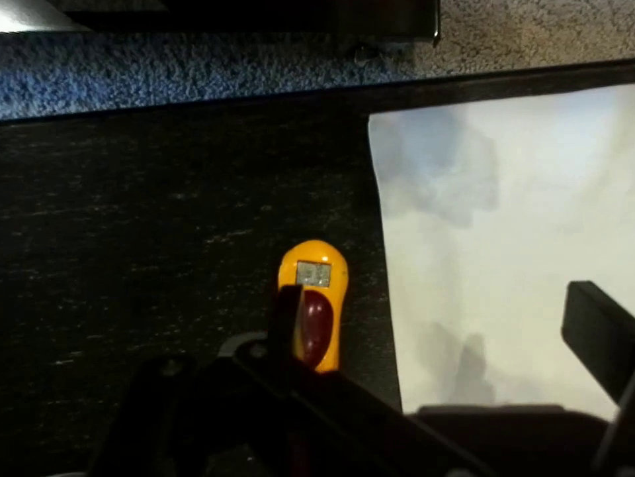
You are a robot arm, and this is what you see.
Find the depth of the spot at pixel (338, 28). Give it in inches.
18.8 inches.

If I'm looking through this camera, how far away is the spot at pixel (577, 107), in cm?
21.3 centimeters.

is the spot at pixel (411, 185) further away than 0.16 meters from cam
Yes.

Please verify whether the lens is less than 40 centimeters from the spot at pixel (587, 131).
Yes.

